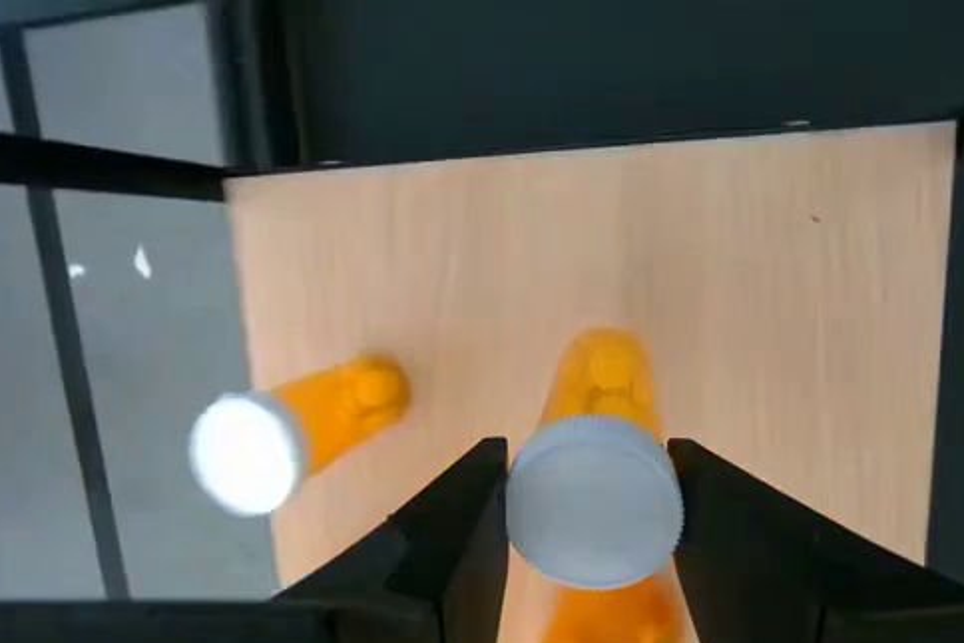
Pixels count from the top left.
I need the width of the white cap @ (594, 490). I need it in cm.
My estimate is 2.3 centimetres.
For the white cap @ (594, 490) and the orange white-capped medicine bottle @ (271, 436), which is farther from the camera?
Probably the orange white-capped medicine bottle.
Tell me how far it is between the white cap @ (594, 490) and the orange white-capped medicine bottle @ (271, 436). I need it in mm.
Approximately 78 millimetres.
